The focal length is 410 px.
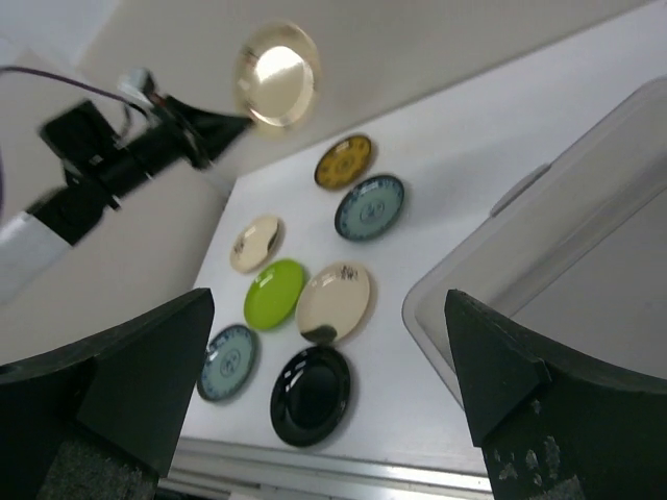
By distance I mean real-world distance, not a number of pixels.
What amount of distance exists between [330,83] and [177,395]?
857mm

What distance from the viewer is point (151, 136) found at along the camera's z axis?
0.533 m

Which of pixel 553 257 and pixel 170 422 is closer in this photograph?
pixel 170 422

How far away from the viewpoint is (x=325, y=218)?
0.842m

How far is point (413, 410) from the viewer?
51.7 cm

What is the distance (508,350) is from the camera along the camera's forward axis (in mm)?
93

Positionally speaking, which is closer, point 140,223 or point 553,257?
point 553,257

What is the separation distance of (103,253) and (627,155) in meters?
0.997

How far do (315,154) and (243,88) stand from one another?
1.527 ft

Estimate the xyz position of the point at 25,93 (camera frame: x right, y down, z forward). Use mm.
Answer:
(-677, -328, 863)

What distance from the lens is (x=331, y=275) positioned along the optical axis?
2.407 feet

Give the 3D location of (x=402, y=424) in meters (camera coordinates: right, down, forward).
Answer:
(0.076, 0.225, 0.517)

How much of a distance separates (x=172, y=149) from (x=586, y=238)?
545 millimetres

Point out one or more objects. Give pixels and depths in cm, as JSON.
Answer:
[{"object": "worktop", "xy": [459, 146], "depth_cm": 72.3}, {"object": "black plate", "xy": [311, 389], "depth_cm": 62.3}, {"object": "plastic bin", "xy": [542, 251], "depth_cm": 52.8}, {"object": "cream plate", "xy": [276, 76], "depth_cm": 54.0}]

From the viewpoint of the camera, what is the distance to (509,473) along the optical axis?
0.093 m

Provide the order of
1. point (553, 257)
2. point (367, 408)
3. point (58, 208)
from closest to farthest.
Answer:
point (58, 208), point (553, 257), point (367, 408)

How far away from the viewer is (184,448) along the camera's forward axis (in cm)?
73.2

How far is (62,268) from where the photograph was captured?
844 mm
